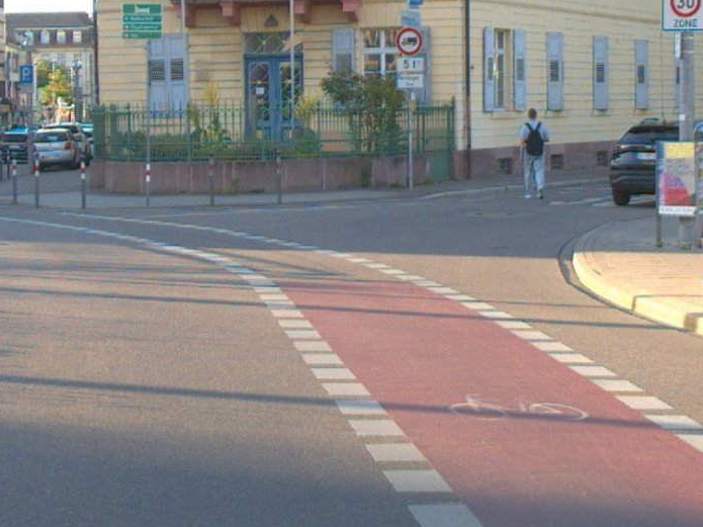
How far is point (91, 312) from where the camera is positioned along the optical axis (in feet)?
47.7

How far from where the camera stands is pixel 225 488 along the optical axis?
24.5 ft

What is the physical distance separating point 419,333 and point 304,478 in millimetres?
5915

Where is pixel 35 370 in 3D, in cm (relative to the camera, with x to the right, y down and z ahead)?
(-212, 68, 1101)

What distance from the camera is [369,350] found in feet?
41.1

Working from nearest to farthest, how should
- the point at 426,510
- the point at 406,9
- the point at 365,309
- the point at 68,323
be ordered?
the point at 426,510 → the point at 68,323 → the point at 365,309 → the point at 406,9

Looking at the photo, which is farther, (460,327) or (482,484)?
(460,327)

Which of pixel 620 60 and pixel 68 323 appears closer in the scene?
pixel 68 323

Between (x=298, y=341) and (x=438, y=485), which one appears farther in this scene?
(x=298, y=341)

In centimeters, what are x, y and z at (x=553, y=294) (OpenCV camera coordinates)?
(205, 30, 1672)

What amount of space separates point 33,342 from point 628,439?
5.10 m

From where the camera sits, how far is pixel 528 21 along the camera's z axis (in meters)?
43.5

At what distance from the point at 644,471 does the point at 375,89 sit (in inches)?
1153

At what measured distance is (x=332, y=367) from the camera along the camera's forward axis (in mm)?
11437

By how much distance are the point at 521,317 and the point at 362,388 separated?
4.53 metres

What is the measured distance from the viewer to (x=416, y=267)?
64.6 ft

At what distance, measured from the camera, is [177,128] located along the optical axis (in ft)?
137

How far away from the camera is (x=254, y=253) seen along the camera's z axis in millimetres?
21805

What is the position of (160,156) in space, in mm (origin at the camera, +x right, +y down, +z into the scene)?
(-4162, -2228, 35403)

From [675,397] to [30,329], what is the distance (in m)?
5.41

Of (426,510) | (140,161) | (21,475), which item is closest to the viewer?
(426,510)

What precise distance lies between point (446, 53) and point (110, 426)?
31.8m

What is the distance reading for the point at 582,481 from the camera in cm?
769
